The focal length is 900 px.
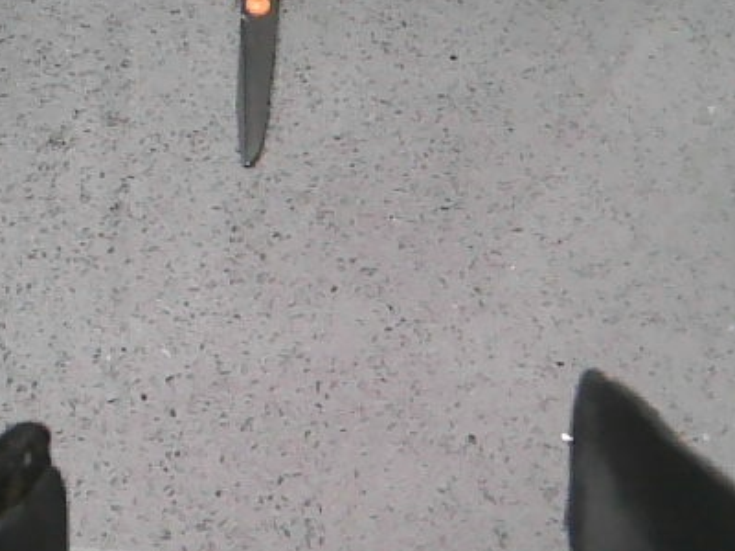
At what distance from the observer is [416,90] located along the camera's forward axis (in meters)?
0.374

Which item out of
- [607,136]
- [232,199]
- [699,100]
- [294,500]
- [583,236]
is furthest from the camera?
[699,100]

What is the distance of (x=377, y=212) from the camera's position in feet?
1.101

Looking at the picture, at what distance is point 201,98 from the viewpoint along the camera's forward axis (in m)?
0.346

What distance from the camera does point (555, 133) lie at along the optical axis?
0.377m

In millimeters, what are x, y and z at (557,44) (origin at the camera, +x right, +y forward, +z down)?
(85, 407, -103)

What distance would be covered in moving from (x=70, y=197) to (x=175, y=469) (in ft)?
0.344

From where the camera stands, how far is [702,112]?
1.324 feet

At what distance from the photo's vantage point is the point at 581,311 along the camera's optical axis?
1.090 feet

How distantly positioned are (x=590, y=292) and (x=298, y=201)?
0.111 m

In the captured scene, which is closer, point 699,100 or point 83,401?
point 83,401

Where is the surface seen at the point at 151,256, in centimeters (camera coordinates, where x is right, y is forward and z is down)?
(-7.4, 30.4, -0.7)

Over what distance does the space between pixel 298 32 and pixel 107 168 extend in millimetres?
108

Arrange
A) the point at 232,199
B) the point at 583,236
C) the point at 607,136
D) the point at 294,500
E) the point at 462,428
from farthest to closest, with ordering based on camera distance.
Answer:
the point at 607,136, the point at 583,236, the point at 232,199, the point at 462,428, the point at 294,500

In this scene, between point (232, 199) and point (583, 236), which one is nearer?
point (232, 199)

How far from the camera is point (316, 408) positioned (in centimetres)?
28.9

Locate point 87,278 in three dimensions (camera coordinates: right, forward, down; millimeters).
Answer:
(-93, 294, 1)

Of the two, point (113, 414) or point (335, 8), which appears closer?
point (113, 414)

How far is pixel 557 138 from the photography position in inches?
14.81

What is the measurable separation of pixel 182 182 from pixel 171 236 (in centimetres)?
2.4

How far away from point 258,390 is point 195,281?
0.044 meters

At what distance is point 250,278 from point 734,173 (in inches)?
8.31

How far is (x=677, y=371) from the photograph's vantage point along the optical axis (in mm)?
327
